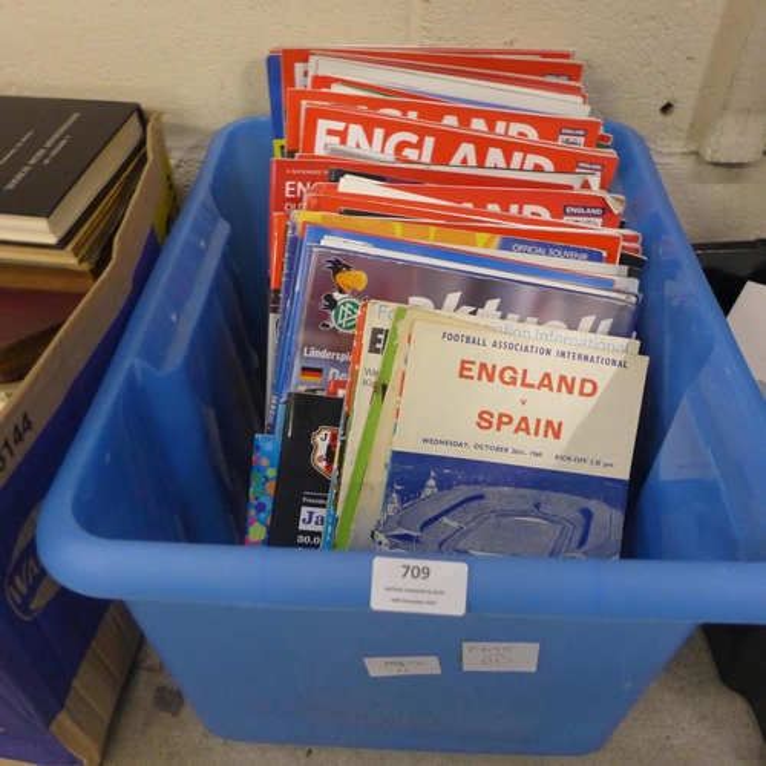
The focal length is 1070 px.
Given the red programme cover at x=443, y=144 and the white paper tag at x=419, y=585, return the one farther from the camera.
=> The red programme cover.
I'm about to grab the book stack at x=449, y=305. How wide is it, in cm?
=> I'd put it at 24.0 centimeters.
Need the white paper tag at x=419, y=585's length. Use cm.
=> Estimated 5.0 centimeters.
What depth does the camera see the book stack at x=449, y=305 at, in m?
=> Somewhere near 0.699 meters.
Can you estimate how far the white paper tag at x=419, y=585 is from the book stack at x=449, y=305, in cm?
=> Just about 21.0 centimeters.
